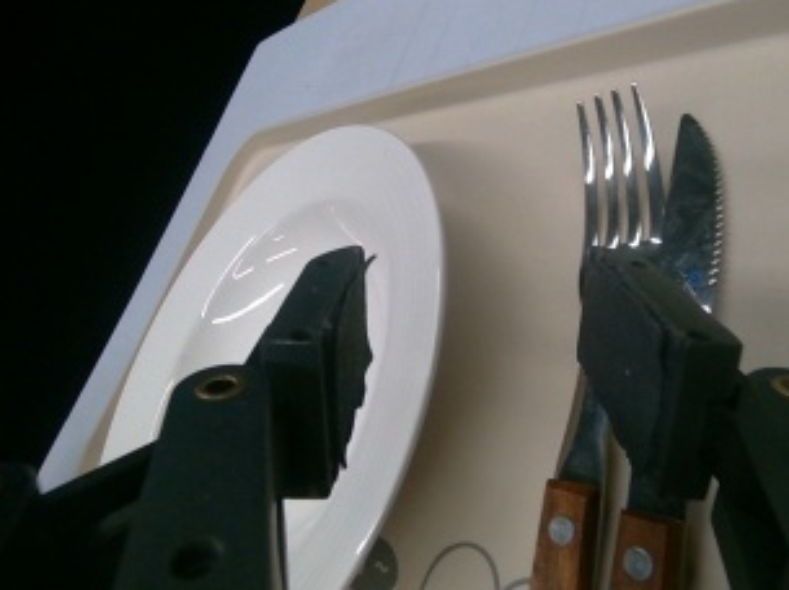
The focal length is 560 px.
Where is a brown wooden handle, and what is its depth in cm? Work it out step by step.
Position in the image: (570, 552)
Edge pixels: (540, 534), (596, 538)
Apparent span = √((596 − 540)² + (538 − 534)²) = 56 px
Physical span ≈ 1.2 cm
Depth = focal length × physical span ÷ apparent span = 560 × 1.2 ÷ 56 = 12.0 cm
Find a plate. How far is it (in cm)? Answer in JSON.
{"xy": [342, 195], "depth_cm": 21.6}
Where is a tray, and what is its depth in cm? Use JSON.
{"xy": [787, 63], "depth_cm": 14.0}
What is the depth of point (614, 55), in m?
0.178
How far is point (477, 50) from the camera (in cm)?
25.4
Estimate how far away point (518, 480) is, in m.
0.145
